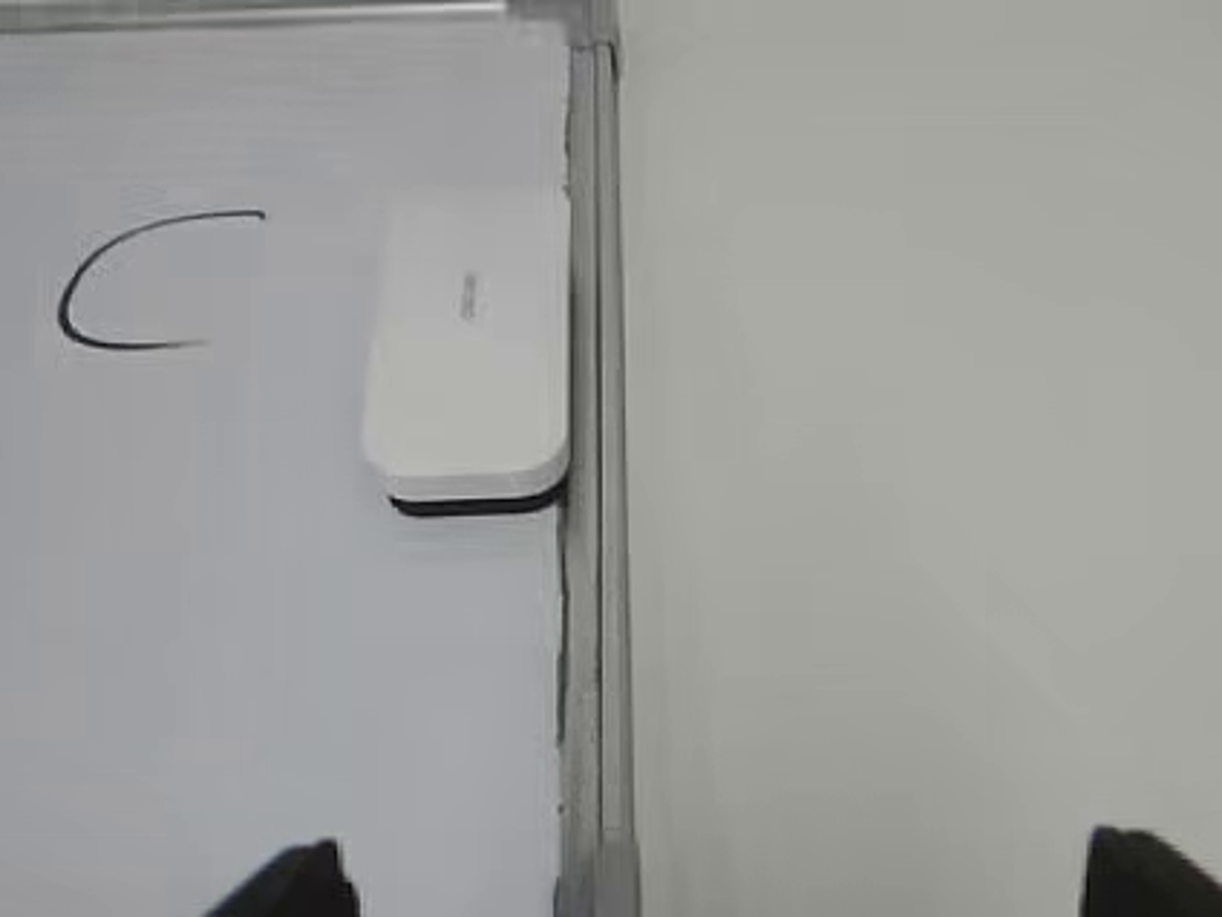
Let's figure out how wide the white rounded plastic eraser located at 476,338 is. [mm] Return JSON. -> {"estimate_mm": 60}
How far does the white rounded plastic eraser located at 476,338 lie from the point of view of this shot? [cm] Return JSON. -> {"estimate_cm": 43.3}
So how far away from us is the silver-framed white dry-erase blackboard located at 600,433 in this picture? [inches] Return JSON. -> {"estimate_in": 17.6}
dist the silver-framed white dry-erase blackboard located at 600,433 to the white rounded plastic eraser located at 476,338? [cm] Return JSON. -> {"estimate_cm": 4.8}
